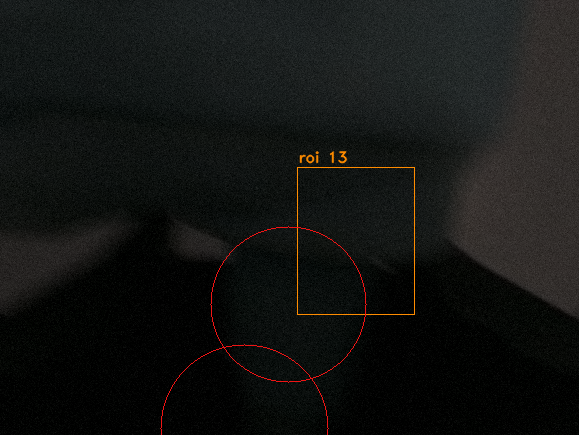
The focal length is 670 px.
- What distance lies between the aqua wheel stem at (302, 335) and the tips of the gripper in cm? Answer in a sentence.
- I estimate 4.8cm.
